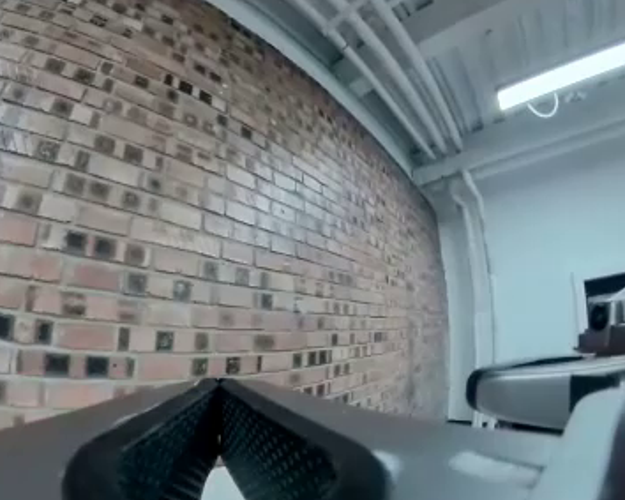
the surface at (x=417, y=225) distance from the surface at (x=103, y=327) (millimetres) ... 2362
the surface at (x=53, y=378) camera depth (millimetres) ... 298
the surface at (x=108, y=113) distance to camera (millimetres) ... 465
the surface at (x=149, y=345) depth from viewpoint (millimetres) ... 466
the surface at (x=103, y=327) range from camera (millimetres) ... 395
